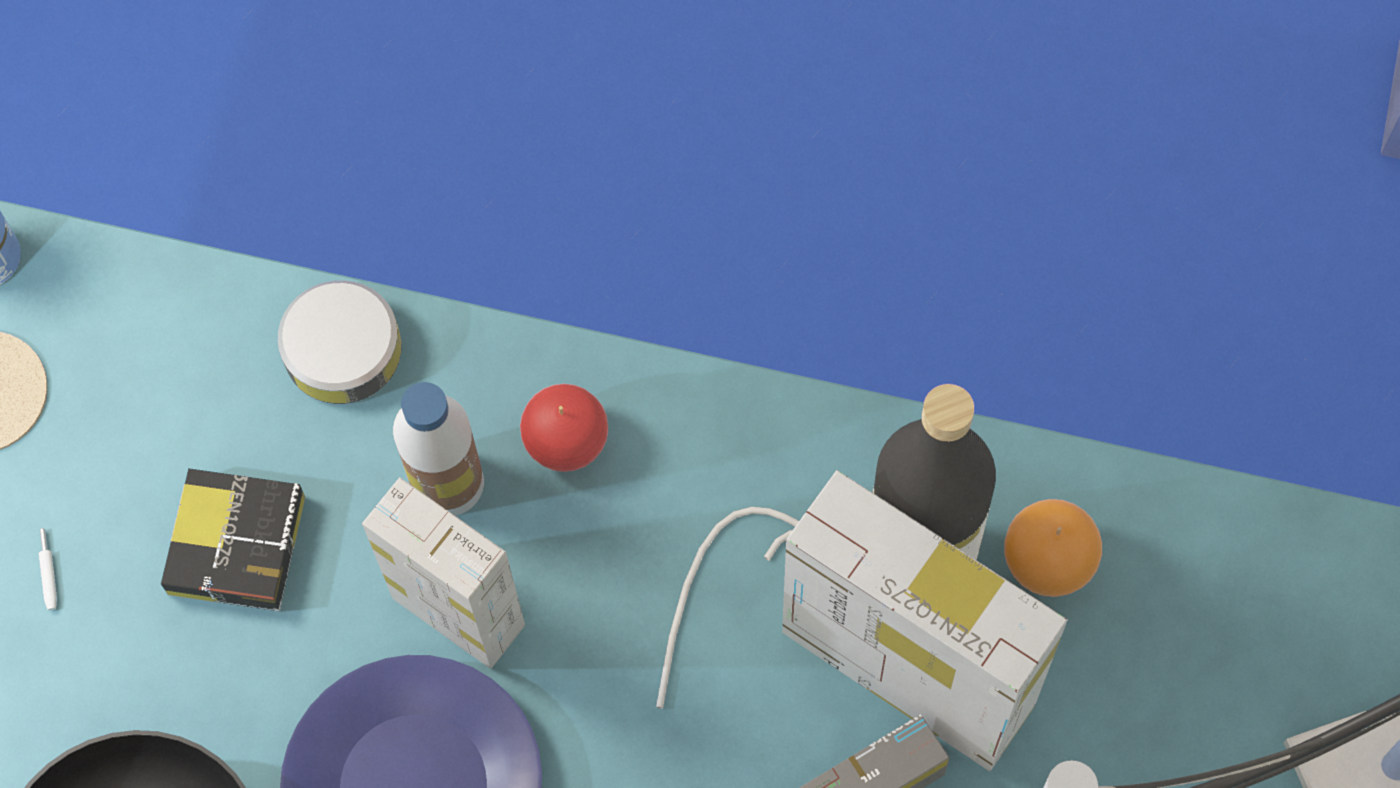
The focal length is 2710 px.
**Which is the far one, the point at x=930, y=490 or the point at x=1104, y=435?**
The point at x=1104, y=435

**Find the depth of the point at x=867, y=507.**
Around 169 cm

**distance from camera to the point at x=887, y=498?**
Around 171 cm

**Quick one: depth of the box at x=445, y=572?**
Around 172 cm

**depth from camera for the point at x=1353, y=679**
Around 185 cm

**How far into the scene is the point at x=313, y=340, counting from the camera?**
Around 192 cm

